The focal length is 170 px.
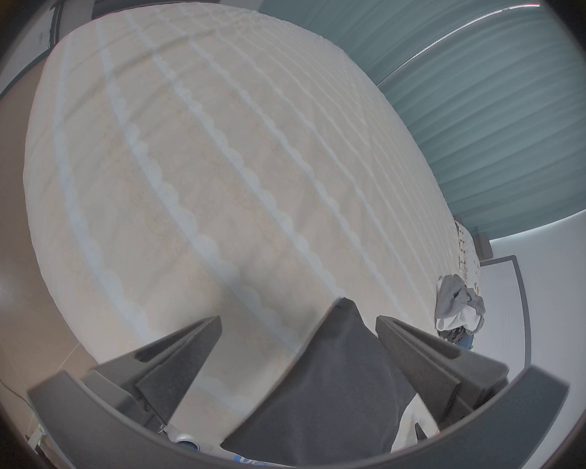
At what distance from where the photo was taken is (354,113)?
0.36 meters

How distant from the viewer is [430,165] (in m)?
1.12

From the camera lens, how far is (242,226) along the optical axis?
0.15 metres

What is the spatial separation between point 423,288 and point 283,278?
386 mm

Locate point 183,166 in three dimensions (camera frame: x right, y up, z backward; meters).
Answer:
(-0.100, 0.063, -0.132)

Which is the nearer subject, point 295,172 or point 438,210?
point 295,172

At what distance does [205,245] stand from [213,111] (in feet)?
0.52

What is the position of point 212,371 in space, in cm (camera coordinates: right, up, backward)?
(-6.5, -10.8, -10.3)

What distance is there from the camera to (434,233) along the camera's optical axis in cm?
49.5

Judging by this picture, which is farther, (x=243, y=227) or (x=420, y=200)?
(x=420, y=200)

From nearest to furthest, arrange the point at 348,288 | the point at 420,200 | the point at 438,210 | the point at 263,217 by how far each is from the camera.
the point at 263,217
the point at 348,288
the point at 420,200
the point at 438,210

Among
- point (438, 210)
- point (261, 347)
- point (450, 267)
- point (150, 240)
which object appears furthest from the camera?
point (438, 210)

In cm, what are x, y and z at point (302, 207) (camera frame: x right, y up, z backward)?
(1.0, 3.1, -19.2)

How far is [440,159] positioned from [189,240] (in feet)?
5.61

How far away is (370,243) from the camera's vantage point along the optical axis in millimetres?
246

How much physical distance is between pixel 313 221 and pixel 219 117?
0.17m

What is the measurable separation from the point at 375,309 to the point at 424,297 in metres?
0.23

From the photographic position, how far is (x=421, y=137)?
1.04 m

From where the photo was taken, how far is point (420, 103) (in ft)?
2.92

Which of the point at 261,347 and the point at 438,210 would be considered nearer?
the point at 261,347

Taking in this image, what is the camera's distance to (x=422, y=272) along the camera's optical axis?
347 mm

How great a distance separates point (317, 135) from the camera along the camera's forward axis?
24.6 centimetres

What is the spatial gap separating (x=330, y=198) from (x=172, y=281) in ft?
0.65
